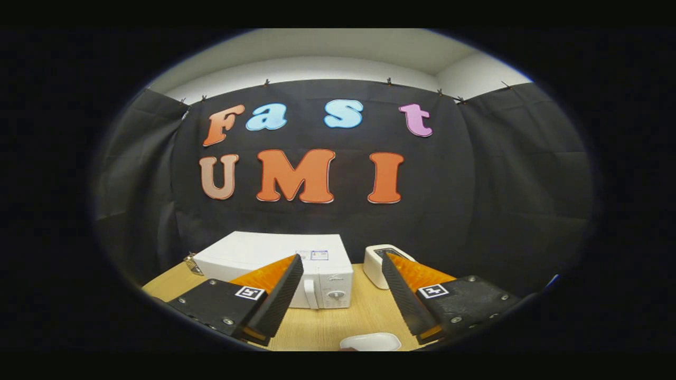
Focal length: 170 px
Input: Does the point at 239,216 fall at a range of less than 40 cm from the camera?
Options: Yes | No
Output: No
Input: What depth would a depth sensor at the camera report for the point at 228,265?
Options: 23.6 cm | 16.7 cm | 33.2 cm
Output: 33.2 cm
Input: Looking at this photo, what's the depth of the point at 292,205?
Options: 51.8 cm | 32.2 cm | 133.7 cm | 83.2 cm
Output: 83.2 cm
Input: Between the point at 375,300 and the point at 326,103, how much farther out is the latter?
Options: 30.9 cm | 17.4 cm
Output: 30.9 cm
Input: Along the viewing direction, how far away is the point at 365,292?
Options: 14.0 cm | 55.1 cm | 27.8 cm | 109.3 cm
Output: 55.1 cm
